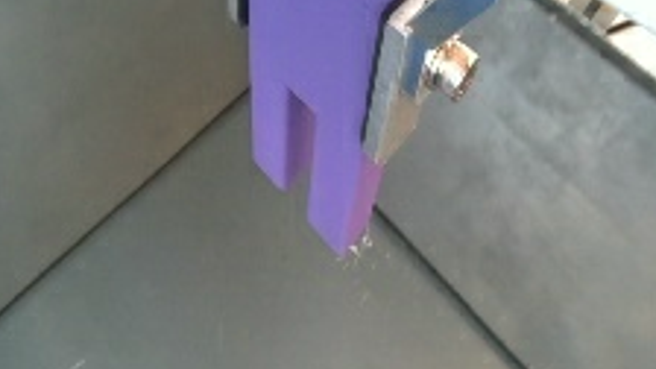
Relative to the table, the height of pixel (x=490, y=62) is 4.5 in.
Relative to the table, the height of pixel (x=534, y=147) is 3.8 in.
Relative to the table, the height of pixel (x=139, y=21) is 3.5 in.
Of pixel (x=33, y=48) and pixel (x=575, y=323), pixel (x=33, y=48) is higher.
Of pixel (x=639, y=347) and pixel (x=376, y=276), pixel (x=639, y=347) is higher.
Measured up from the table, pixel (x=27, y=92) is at 3.6 in.
